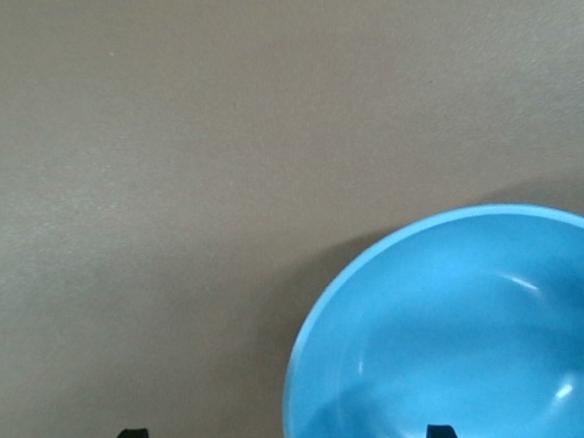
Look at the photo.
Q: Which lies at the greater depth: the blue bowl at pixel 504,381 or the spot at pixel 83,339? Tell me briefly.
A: The spot at pixel 83,339 is more distant.
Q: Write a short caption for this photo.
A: Blue bowl on a plain surface
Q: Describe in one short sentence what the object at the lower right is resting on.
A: The blue bowl is on a greyish-brown surface.
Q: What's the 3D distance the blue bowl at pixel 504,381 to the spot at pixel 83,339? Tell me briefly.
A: My estimate is 16.9 cm.
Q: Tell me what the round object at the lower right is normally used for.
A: Holding food
